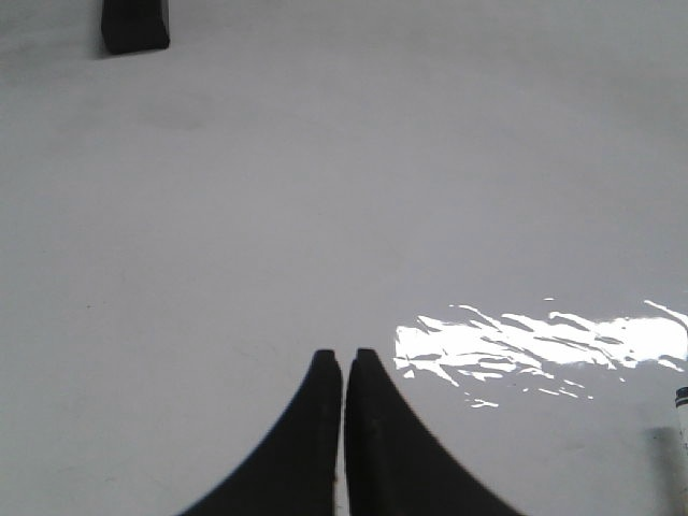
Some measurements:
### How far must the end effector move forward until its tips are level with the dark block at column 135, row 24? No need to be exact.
14 inches.

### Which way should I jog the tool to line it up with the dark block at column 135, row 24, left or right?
Left.

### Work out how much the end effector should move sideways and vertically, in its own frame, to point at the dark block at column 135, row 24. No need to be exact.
Left: 6 inches, then up: 3 inches.

